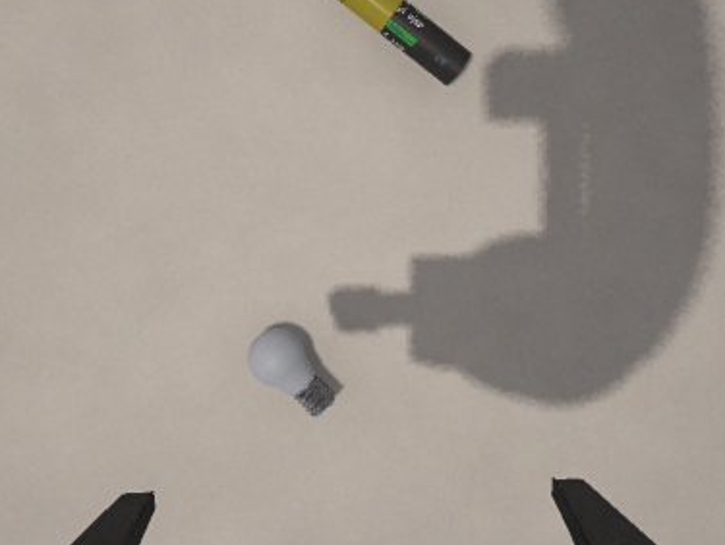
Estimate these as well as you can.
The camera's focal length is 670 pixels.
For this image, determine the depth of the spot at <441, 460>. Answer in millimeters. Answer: 363 mm
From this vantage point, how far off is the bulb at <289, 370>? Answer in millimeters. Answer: 318 mm
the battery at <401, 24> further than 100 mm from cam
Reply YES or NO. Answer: YES
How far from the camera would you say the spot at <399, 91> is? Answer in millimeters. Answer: 313 mm
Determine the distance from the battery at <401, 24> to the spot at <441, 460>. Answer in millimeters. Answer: 223 mm
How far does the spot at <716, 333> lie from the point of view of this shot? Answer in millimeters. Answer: 350 mm
